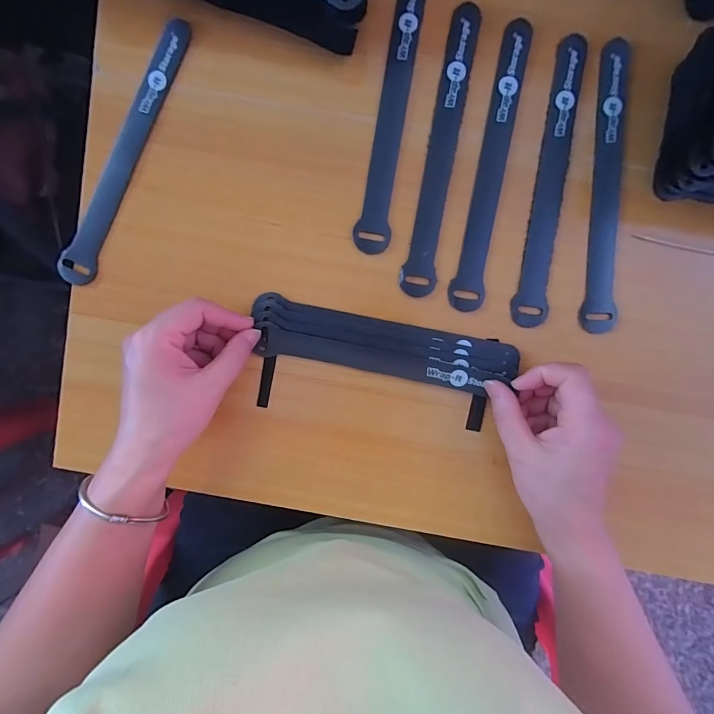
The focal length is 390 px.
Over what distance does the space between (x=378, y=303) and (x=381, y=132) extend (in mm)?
126

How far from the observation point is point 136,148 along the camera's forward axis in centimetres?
29.2

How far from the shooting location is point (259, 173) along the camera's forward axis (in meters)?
0.295

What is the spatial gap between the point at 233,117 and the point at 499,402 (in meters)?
0.286

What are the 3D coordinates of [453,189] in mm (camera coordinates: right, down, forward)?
(71, -124, 289)

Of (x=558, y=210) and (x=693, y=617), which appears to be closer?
(x=558, y=210)

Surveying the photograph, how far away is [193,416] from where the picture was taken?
0.256 meters

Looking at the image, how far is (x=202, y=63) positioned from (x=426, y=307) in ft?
0.807

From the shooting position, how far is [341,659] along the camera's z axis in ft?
0.576

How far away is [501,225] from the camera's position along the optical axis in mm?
291

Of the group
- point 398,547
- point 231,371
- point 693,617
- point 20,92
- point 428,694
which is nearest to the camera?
point 428,694

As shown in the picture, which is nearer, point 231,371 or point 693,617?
point 231,371

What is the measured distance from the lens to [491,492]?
0.298 m

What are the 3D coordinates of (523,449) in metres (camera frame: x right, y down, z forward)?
(0.112, 0.063, 0.265)

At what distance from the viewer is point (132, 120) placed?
11.44 inches

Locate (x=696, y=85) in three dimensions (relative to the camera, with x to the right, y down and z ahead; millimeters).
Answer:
(222, -178, 257)

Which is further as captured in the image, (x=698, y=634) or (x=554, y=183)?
(x=698, y=634)

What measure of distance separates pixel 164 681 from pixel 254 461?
0.525ft

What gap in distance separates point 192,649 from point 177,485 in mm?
138

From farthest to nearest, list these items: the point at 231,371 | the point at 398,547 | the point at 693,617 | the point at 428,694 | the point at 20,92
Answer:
the point at 693,617 > the point at 20,92 > the point at 398,547 > the point at 231,371 > the point at 428,694

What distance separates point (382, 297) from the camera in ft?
0.974

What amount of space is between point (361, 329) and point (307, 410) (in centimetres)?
7.6

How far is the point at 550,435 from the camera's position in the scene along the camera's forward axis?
25.7cm
